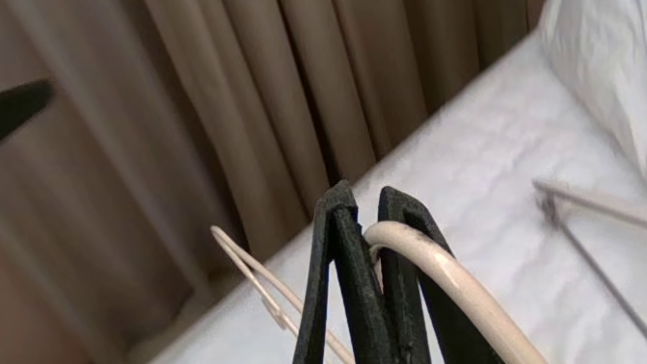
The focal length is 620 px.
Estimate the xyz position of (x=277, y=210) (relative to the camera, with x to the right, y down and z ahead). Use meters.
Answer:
(-0.124, 0.078, 1.659)

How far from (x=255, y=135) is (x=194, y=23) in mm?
323

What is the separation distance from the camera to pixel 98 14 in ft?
4.570

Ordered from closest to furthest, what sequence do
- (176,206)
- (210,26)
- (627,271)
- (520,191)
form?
1. (627,271)
2. (520,191)
3. (210,26)
4. (176,206)

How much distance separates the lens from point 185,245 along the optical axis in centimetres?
169.3

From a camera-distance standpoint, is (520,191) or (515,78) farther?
(515,78)

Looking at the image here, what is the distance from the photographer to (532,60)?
1209mm

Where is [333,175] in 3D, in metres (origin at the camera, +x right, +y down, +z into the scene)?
(0.027, -0.015, 1.807)

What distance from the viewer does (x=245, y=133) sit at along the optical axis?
1.505 m

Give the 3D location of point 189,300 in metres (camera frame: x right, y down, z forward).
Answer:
(-0.396, 0.352, 1.810)

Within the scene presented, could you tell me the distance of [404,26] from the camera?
1.821m

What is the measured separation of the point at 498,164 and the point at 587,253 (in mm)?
237

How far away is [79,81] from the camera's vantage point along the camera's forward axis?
1.378 m

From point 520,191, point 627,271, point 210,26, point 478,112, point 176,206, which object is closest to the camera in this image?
point 627,271

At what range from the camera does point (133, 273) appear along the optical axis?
1.659m

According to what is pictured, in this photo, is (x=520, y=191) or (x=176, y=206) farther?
(x=176, y=206)

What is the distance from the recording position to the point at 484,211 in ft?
3.114

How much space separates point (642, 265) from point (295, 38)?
1033 millimetres

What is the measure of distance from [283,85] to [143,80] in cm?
33.5

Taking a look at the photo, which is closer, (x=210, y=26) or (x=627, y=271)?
(x=627, y=271)

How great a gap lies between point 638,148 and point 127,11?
1103 millimetres

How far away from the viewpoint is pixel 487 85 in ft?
3.935

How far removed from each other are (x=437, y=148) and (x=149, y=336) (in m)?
1.084
